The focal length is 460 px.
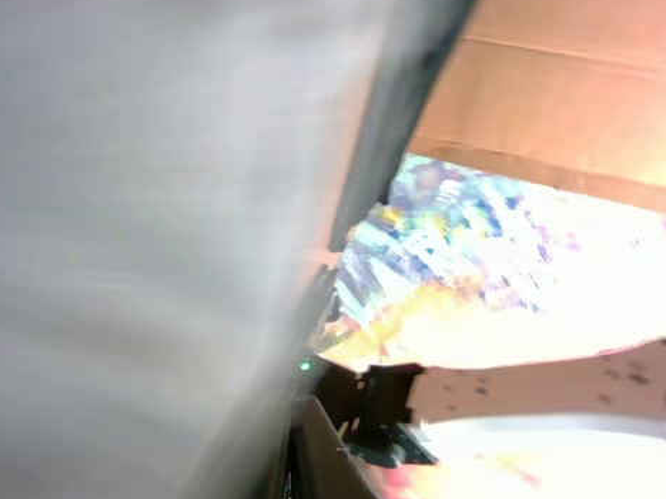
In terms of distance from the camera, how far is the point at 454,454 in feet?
1.226

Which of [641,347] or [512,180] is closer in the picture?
[641,347]

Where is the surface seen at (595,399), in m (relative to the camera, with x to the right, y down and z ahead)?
(0.164, 0.095, 0.304)

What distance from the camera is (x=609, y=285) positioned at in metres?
0.988

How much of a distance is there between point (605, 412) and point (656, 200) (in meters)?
0.815

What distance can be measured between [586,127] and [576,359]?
66.9 centimetres

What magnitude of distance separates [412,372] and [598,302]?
29.91 inches

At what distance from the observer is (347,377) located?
45.1 cm

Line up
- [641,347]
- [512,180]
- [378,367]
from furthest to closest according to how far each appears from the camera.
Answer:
[512,180] → [378,367] → [641,347]

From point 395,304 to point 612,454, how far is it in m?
0.848

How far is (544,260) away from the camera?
3.292ft

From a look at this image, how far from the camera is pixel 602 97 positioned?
2.692 ft

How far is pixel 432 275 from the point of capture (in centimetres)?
108.8

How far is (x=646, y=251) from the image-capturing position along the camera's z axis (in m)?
0.955

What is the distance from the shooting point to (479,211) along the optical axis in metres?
0.985

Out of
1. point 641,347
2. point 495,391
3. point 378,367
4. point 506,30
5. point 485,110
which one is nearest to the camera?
point 641,347

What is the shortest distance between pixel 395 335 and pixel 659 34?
788mm

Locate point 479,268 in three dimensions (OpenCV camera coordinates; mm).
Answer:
(319, 42, 1047)

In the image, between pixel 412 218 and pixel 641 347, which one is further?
pixel 412 218

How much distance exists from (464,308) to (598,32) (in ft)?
1.971

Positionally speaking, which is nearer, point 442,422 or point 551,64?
point 442,422

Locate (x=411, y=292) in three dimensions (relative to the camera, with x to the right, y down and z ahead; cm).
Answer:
(18.4, 10.4, 113.0)

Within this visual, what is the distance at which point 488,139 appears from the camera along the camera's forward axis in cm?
89.4
